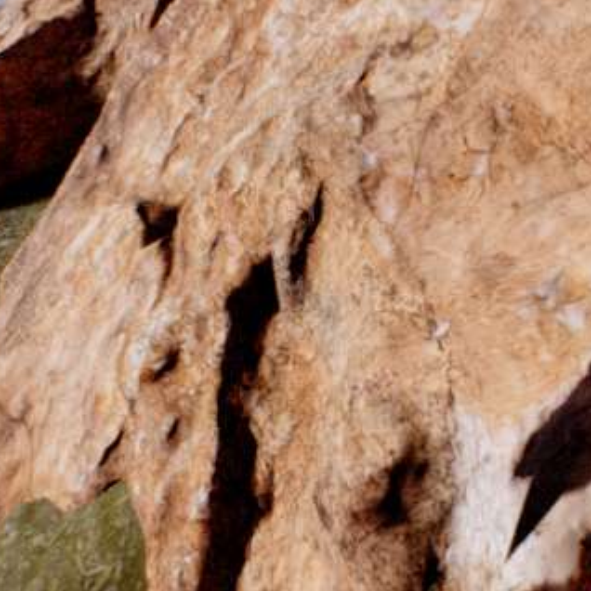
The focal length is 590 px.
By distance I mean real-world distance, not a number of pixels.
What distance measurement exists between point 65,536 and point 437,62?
20.6 m

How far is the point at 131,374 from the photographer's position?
22537 millimetres

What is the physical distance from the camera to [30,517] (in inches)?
926

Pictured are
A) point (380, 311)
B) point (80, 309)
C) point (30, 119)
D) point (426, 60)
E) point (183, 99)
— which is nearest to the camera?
point (380, 311)

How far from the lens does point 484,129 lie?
17398 millimetres

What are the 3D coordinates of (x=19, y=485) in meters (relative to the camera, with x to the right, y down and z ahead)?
(-10.62, 7.62, 25.25)

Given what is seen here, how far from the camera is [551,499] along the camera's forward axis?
10.6m

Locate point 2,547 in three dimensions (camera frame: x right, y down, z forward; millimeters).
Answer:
(-10377, 9241, 23220)

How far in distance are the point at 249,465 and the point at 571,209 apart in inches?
468

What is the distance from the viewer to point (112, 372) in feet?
79.5

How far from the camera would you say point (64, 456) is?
78.5 feet

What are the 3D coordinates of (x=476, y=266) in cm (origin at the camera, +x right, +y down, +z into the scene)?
(446, -68, 1402)

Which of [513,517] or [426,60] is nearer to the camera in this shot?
[513,517]

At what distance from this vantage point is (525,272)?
13044mm

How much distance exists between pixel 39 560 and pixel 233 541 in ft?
26.2

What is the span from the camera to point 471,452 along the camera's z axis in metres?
12.0

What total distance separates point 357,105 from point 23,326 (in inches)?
771

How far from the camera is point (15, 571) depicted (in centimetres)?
2208

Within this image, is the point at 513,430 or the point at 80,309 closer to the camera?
the point at 513,430

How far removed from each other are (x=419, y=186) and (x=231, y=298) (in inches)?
283

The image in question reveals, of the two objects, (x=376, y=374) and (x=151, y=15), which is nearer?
(x=376, y=374)

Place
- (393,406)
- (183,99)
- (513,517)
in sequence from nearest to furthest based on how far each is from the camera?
1. (513,517)
2. (393,406)
3. (183,99)

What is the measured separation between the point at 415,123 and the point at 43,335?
64.3 feet
